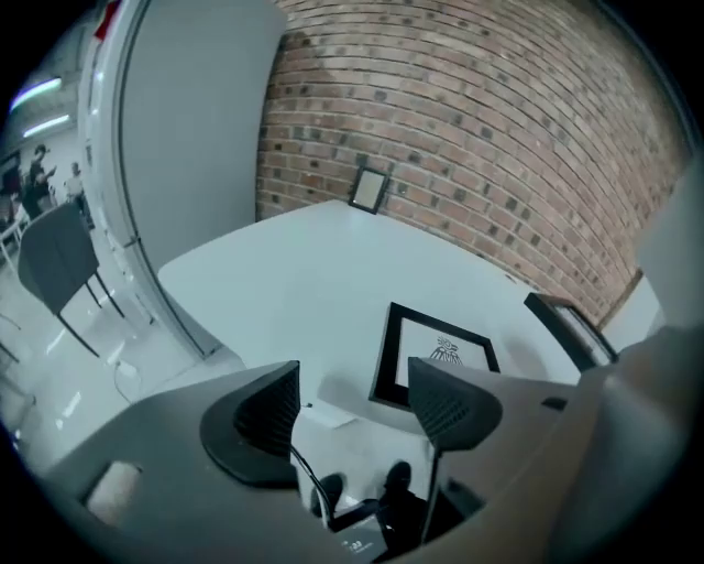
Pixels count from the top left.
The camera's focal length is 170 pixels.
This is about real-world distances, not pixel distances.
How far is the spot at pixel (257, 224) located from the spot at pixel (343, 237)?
18.6 cm.
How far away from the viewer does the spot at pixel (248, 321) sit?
15.1 cm.
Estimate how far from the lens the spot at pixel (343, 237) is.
35.2 cm.
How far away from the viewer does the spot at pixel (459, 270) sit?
38.7 cm.
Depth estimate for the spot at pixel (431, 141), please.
42.6 cm.
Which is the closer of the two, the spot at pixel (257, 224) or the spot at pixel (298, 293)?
The spot at pixel (298, 293).
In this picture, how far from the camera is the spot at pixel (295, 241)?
28.8 cm.
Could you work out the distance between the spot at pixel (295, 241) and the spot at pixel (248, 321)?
17.7 cm.
